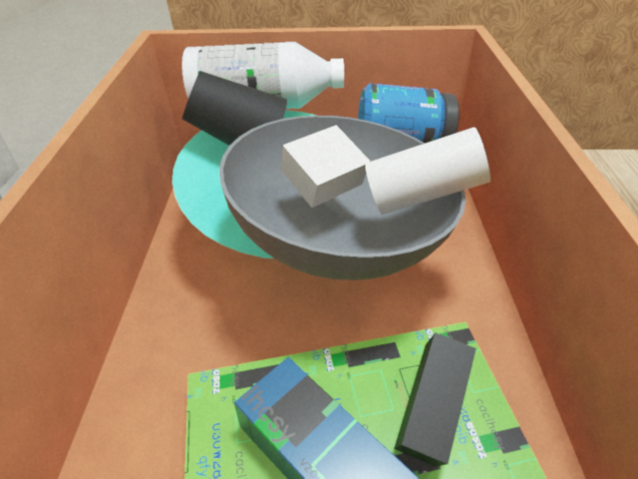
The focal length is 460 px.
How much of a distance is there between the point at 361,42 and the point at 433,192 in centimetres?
27.5

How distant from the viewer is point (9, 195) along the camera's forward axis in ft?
1.028

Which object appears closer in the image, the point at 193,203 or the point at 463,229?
the point at 193,203

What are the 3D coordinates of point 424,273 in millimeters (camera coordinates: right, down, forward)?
(109, 36, 472)

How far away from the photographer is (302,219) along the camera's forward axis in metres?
0.420

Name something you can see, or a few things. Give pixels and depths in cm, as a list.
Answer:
- block (323, 165): 37.1 cm
- cylinder (429, 172): 34.5 cm
- jar (411, 111): 44.6 cm

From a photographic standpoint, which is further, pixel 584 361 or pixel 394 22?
pixel 394 22

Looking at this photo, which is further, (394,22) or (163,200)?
(394,22)

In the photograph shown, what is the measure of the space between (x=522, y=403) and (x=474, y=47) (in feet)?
1.317

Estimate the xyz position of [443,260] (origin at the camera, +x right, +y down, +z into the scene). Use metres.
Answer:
(0.133, 0.023, 0.485)

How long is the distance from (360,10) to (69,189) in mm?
473

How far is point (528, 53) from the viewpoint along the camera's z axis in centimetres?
67.6

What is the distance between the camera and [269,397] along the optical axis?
307 millimetres

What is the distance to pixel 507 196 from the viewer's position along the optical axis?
44.7 cm

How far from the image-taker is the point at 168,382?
394mm

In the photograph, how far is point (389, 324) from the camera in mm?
426

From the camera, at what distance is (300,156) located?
37.3 cm

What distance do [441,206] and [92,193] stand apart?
0.297m
